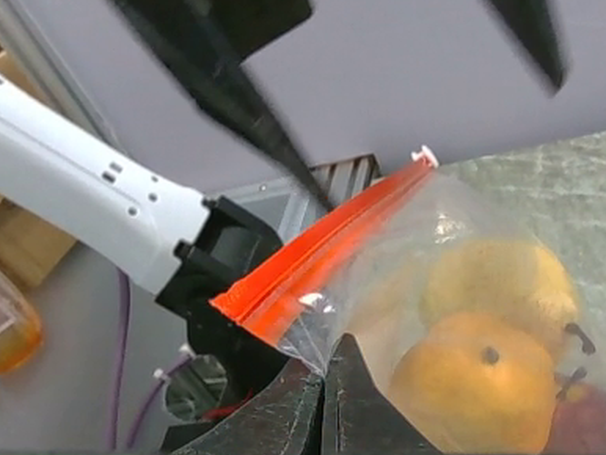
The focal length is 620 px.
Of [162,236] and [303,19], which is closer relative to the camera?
[303,19]

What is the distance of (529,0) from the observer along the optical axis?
200 millimetres

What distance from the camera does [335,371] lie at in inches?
4.47

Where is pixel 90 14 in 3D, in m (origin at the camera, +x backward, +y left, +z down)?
(-0.676, 0.220, -0.221)

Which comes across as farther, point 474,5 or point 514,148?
point 514,148

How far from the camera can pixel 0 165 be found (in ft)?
1.270

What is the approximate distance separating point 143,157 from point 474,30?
0.424m

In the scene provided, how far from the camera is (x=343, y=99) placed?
677 mm

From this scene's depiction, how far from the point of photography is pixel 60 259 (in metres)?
0.813

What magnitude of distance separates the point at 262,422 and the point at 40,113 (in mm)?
361

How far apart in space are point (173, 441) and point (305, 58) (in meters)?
0.397

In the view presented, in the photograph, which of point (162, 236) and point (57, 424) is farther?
point (57, 424)

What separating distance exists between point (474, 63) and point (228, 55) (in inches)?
18.75

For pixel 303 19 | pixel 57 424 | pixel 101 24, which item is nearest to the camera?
pixel 303 19

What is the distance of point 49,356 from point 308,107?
0.384 m

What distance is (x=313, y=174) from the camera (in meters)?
0.210

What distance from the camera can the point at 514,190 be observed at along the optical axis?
570mm

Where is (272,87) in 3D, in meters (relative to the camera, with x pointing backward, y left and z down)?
(-0.687, 0.032, -0.152)

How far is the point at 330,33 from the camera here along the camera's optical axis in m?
0.631

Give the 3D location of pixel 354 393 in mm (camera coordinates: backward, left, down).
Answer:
(-101, -9, 28)

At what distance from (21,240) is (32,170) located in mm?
407

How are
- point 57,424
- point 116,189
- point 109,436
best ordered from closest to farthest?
point 116,189, point 109,436, point 57,424

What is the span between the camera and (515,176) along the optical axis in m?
0.587
